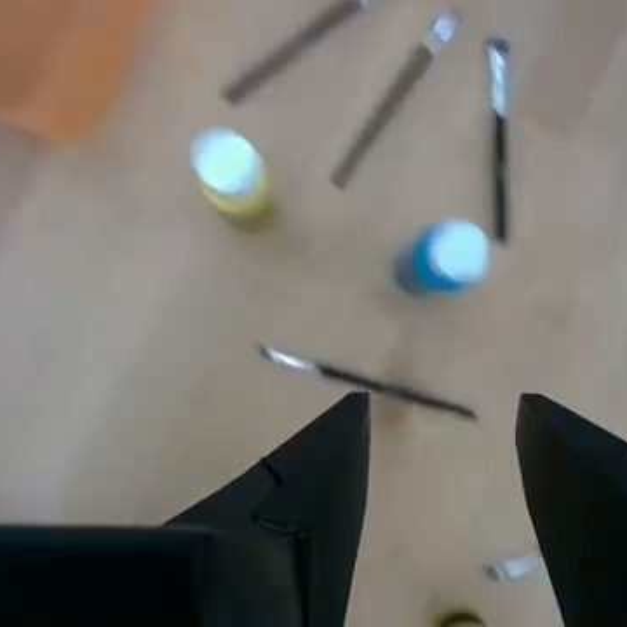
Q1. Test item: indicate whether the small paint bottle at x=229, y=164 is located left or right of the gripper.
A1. left

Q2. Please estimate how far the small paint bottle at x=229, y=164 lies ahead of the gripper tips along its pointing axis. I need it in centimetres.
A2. 15.8

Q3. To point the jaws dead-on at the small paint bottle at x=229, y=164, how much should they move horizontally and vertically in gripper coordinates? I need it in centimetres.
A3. left by 8.2 and up by 3.5

